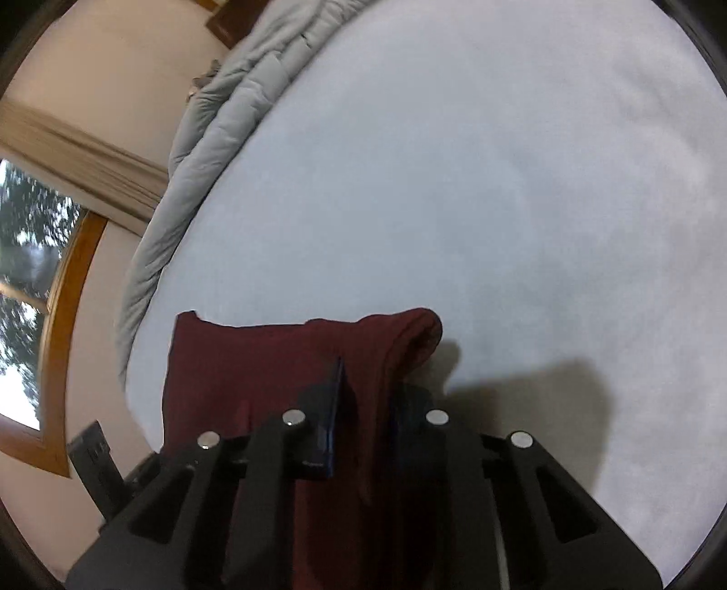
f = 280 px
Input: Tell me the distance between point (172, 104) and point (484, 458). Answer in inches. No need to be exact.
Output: about 85 in
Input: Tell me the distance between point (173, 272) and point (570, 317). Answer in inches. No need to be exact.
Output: about 31 in
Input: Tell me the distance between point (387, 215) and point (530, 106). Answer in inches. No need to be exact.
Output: about 6 in
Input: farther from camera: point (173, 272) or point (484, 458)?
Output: point (173, 272)
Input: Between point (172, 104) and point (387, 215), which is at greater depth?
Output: point (172, 104)
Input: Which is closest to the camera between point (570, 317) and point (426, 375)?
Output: point (570, 317)
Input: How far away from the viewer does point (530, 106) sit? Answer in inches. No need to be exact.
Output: about 6 in
